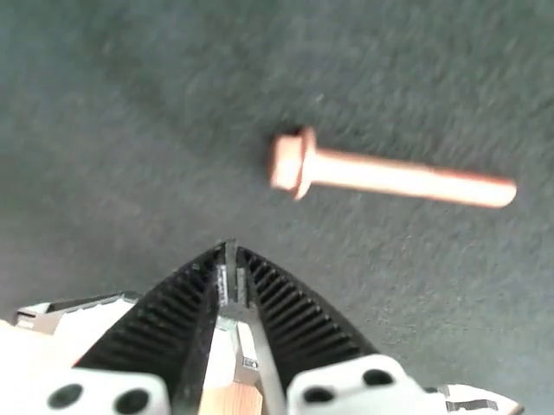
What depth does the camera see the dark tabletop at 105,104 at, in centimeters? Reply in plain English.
The z-distance from the camera to the dark tabletop at 105,104 is 12.3 centimeters.
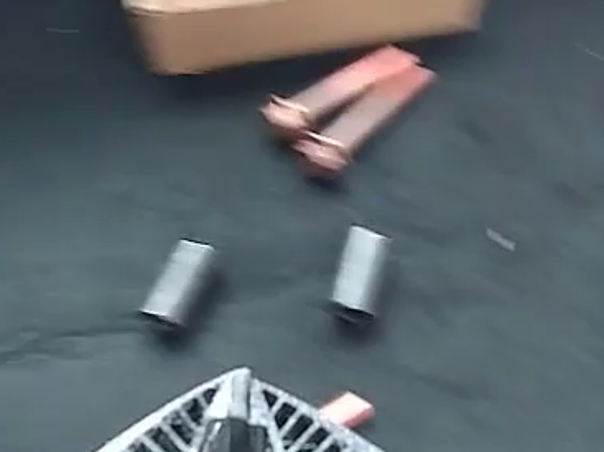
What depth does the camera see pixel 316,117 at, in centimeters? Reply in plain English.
The z-distance from the camera to pixel 316,117 is 38.4 centimeters.
